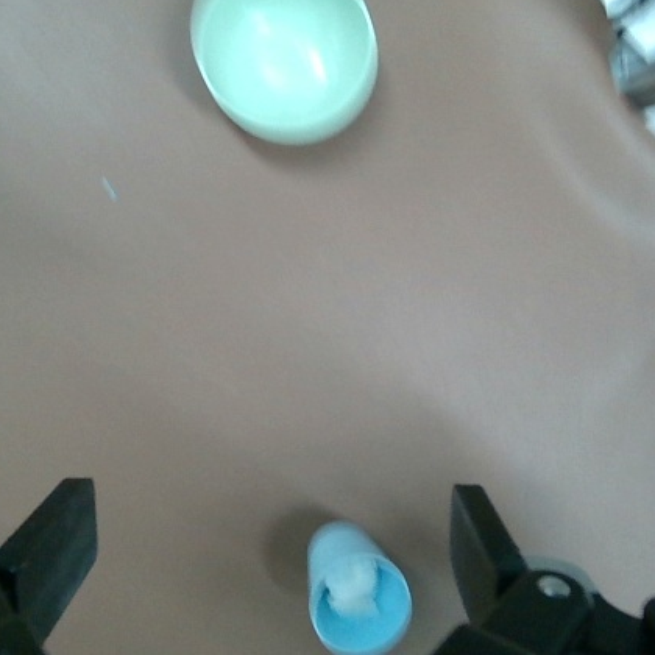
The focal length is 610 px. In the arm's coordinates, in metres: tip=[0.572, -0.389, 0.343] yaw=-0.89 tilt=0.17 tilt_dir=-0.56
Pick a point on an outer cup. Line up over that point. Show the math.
Outer cup: pixel (340, 545)
Going straight down, the gripper lands at: (235, 349)
Gap right in the picture ≈ 0.078 m
Gap up in the picture ≈ -0.153 m
Picture right, in the arm's axes = (cos(yaw), sin(yaw)) = (cos(-0.89), sin(-0.89)) = (0.629, -0.777)
Picture up, in the arm's axes = (-sin(yaw), cos(yaw)) = (0.777, 0.629)
Move = gap right · picture right + gap up · picture up = 0.078 · (0.629, -0.777) + (-0.153) · (0.777, 0.629) = (-0.070, -0.157) m
Target = tip + move = (0.572, -0.389) + (-0.070, -0.157) = (0.502, -0.546) m
Length of the move = √((-0.070)² + (-0.157)²) = 0.172 m
Lined up before the move (within 0.02 m)? 0.172 ≥ 0.02, so no
